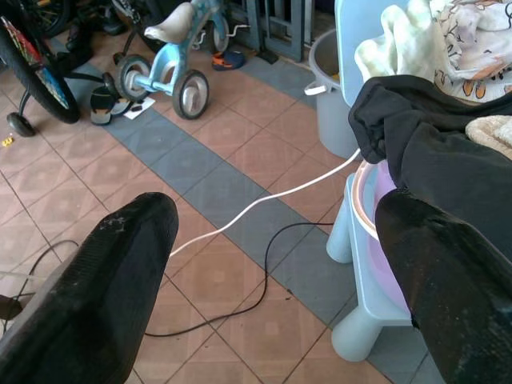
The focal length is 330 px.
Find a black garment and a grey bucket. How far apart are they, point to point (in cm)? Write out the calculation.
Black garment: at (406, 123), depth ~ 26.1 cm
Grey bucket: at (334, 131), depth ~ 96.8 cm
Difference in the image plane ~ 16.6 cm
Depth difference = 96.8 - 26.1 = 70.7 cm
Total distance = sqrt(difference in the image plane**2 + depth difference**2) = sqrt(16.6**2 + 70.7**2) = 72.6 cm
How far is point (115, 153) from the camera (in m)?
1.143
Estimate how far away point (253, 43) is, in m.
1.370
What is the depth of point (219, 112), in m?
1.204
